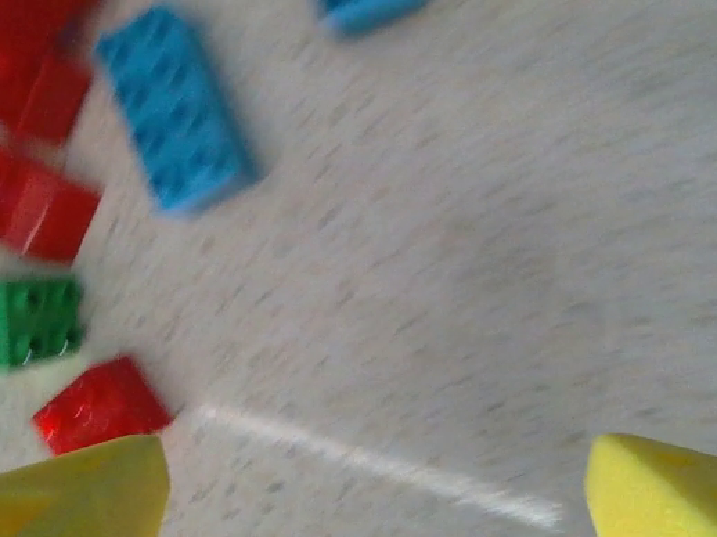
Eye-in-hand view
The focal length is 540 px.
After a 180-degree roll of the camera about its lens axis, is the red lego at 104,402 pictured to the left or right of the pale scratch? right
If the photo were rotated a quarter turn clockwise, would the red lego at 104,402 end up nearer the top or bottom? top
